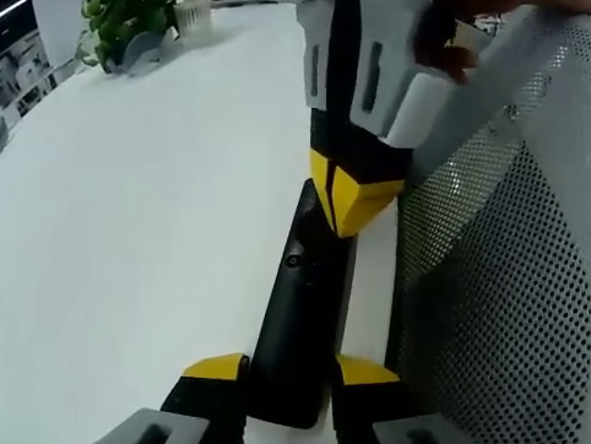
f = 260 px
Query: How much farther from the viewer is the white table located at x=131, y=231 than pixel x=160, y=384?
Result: Taking pixel x=160, y=384 as the reference, the white table located at x=131, y=231 is farther away by 6.1 centimeters.
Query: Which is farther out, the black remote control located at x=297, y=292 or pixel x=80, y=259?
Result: In this photo, of the black remote control located at x=297, y=292 and pixel x=80, y=259, the more distant one is pixel x=80, y=259.
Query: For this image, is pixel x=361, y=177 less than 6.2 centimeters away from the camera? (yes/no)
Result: no
